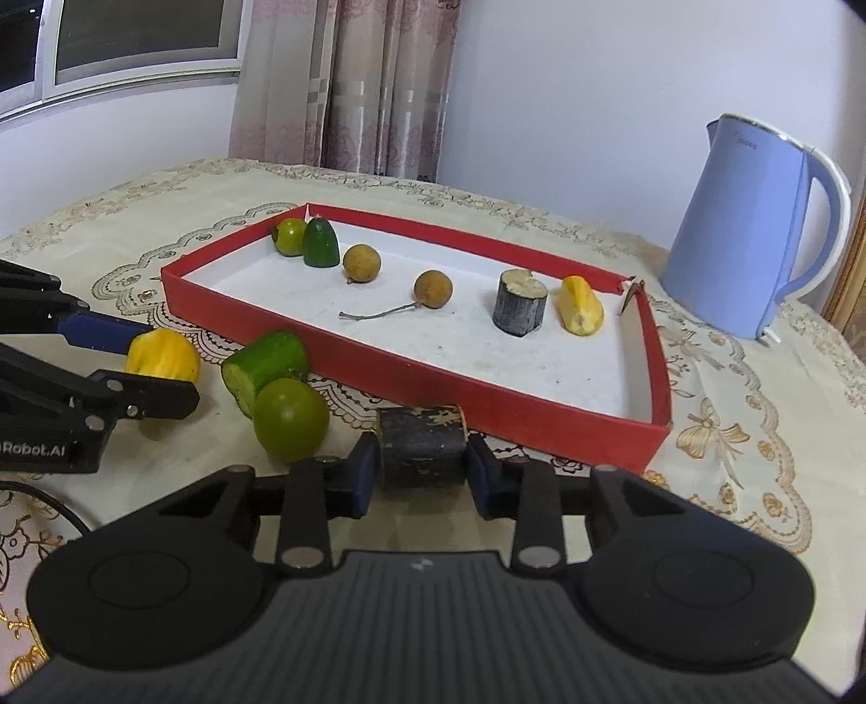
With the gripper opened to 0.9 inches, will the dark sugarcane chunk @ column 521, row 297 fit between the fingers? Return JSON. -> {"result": false}
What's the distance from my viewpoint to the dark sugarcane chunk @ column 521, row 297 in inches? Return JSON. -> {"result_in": 10.3}
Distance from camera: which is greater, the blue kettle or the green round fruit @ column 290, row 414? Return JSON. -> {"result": "blue kettle"}
